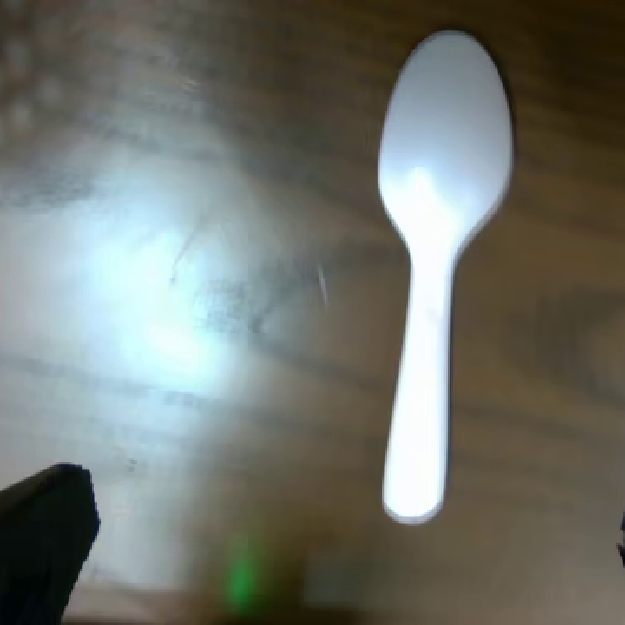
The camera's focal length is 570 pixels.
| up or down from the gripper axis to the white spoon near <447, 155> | up |
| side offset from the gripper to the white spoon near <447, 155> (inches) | right 0.9 |
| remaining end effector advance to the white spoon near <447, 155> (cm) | 8.0 |
